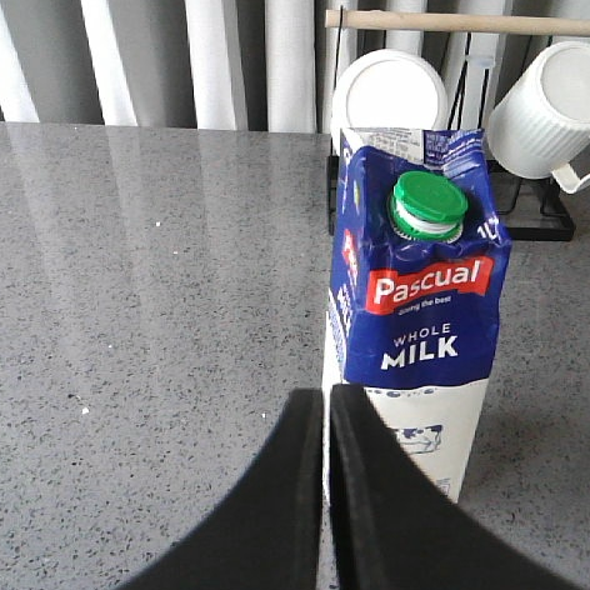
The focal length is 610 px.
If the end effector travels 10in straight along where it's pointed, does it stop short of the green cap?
No
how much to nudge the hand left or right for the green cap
Just about 1.4in to the right.
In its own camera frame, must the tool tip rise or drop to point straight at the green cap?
Move the hand up.
